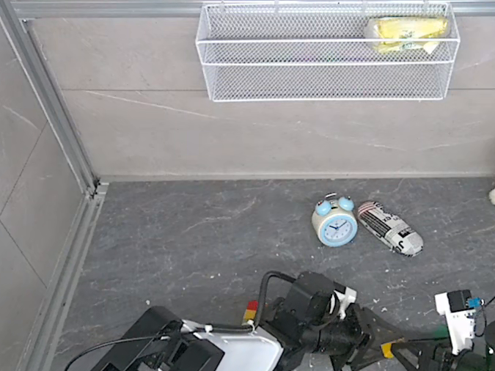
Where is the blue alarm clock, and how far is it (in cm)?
(335, 221), 106.2 cm
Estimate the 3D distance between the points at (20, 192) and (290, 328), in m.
0.613
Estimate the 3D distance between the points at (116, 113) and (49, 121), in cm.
13.3
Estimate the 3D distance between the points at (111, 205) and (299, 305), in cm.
64.5
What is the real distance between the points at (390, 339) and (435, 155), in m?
0.530
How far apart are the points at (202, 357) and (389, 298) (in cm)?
57.3
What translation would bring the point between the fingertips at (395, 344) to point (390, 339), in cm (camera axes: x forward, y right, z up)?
-4.1, -1.4, 1.7
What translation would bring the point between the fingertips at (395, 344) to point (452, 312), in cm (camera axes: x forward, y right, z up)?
-9.2, 7.0, 6.7
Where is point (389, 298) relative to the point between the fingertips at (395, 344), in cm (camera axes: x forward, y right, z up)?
14.6, 1.0, 5.5
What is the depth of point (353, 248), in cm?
111.0
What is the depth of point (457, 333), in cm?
78.4
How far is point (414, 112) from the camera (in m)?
1.136
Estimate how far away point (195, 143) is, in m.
1.186
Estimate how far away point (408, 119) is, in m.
1.156
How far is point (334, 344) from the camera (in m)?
0.807
